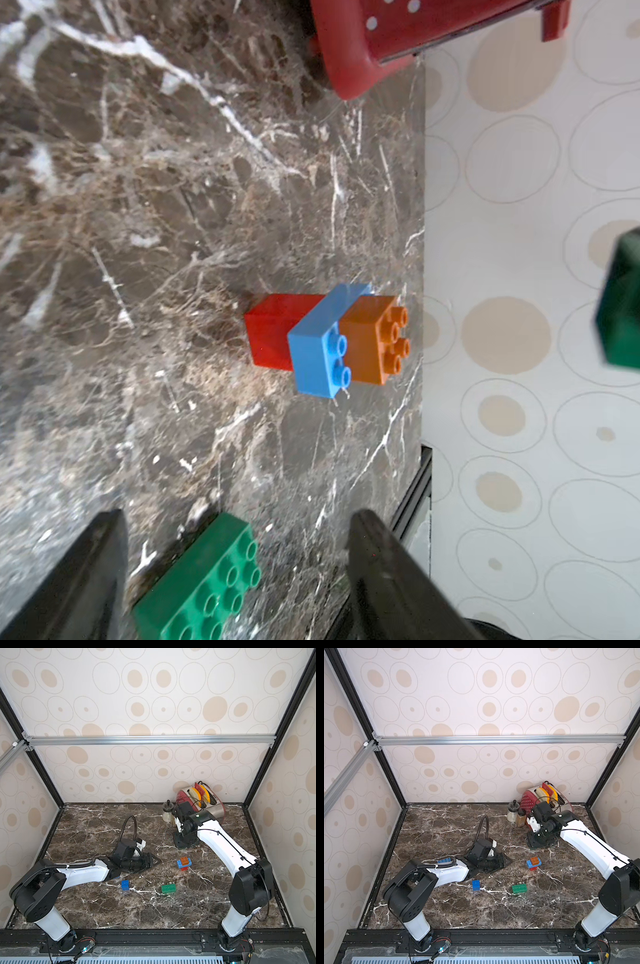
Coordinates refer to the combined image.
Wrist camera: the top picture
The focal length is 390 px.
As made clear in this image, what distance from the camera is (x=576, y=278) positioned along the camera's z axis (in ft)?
1.92

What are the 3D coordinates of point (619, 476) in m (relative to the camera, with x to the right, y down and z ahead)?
(0.373, 0.188, 0.604)

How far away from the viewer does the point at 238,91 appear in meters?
0.20

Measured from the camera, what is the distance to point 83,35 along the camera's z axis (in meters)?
0.12

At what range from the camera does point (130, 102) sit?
143 millimetres

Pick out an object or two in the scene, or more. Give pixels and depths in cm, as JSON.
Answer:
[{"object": "orange square", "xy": [374, 339], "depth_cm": 19.0}, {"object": "red brick", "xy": [275, 331], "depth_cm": 21.4}, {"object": "dark green oblong brick", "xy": [201, 588], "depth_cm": 17.2}]

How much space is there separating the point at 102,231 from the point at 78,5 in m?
0.07

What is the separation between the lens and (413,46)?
0.25 meters

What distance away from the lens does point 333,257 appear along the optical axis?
32.4cm

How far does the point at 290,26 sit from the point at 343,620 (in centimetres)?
46.0

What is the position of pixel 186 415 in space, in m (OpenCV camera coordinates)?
(-0.066, 0.044, 0.182)

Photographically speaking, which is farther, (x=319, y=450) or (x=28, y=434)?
(x=319, y=450)

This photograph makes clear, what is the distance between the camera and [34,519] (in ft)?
0.38

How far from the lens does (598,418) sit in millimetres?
603

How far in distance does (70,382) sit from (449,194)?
1.976 feet

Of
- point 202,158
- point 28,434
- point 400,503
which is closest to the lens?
point 28,434

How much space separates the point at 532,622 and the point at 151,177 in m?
0.81

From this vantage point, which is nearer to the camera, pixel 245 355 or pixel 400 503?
pixel 245 355
